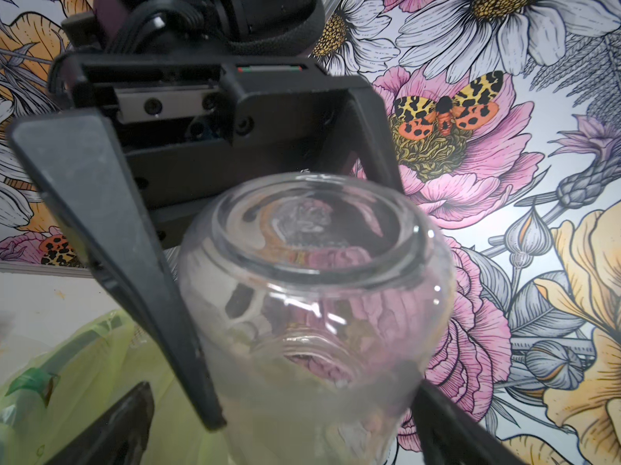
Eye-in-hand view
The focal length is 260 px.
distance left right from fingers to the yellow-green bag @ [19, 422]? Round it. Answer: left by 4 inches
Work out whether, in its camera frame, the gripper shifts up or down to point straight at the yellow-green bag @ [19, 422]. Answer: down
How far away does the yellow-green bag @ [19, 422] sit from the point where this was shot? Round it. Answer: around 4 inches
